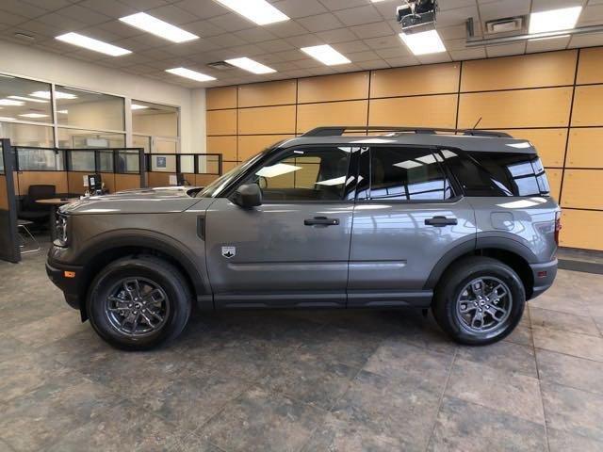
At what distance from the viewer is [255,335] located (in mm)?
2939

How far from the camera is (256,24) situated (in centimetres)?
570

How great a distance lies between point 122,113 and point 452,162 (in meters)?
8.86

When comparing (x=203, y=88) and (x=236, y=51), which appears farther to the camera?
(x=203, y=88)

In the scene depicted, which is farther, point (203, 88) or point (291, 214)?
point (203, 88)

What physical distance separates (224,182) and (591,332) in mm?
3289

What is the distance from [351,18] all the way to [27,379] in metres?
5.53

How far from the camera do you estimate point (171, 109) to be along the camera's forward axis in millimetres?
10516

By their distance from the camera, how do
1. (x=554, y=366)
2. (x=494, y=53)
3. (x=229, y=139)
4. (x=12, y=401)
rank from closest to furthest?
(x=12, y=401) → (x=554, y=366) → (x=494, y=53) → (x=229, y=139)

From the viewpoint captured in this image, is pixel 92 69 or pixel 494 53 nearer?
pixel 494 53

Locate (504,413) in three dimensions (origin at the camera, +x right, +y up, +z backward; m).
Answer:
(1.11, -1.03, -2.06)

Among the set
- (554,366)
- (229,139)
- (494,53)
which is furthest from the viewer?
(229,139)

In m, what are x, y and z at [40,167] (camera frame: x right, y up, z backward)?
(-4.87, 1.10, -7.01)

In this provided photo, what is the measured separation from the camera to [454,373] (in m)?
2.47

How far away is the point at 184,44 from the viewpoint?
6762mm

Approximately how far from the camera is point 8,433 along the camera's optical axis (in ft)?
5.94

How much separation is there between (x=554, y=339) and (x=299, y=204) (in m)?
2.36

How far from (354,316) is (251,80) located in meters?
7.46

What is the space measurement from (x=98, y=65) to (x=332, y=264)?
8457 mm

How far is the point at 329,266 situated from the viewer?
2609mm

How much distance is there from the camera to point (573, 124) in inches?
248

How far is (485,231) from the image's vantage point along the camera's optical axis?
8.80 ft

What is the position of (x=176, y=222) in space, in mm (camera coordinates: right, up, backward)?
(-844, 22, -2531)
